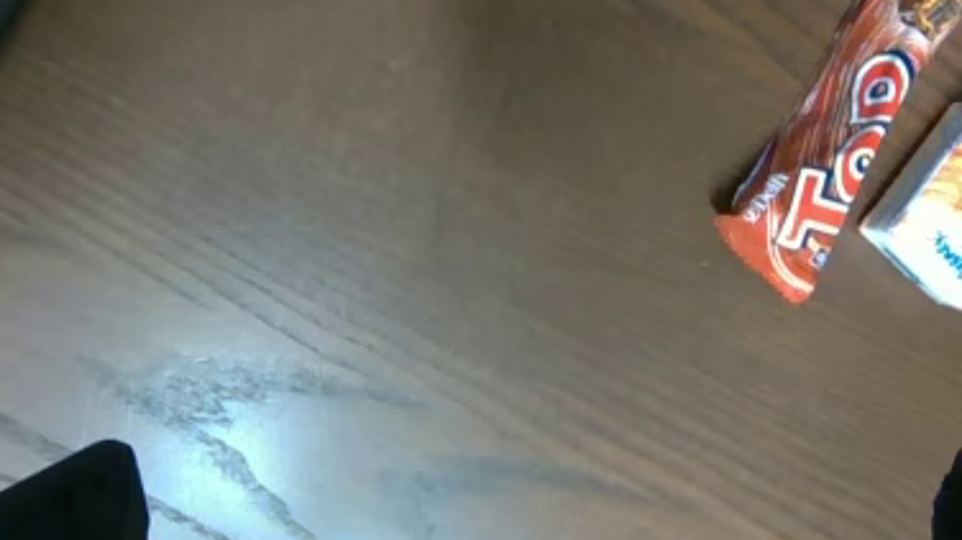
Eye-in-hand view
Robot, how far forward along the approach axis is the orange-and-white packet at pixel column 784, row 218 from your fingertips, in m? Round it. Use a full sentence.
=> Only counting the approach direction, the orange-and-white packet at pixel column 784, row 218 is forward of the fingertip plane by 0.22 meters.
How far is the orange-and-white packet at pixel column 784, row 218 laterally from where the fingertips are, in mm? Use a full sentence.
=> To be in line with the orange-and-white packet at pixel column 784, row 218, the fingertips should slide 98 millimeters to the right.
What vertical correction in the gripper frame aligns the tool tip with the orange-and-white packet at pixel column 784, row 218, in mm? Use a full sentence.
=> For the arm to point straight at the orange-and-white packet at pixel column 784, row 218, its up/down shift in the tool frame is 81 millimeters down.
